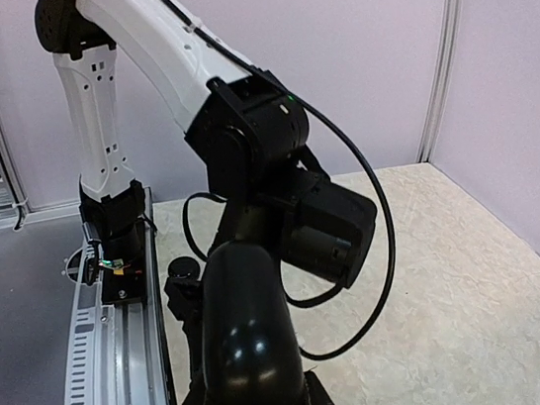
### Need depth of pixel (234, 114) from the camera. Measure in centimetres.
It's roughly 21.6 cm from the lens.

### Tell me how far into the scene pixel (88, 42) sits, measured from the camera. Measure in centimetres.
Looks like 29.4 cm.

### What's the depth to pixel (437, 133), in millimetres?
Maybe 824 mm.

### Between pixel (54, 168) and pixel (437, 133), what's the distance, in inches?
I'd say 36.6 in.

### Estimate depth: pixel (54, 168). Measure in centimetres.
That's 59.5 cm.

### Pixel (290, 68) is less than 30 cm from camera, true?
Nope

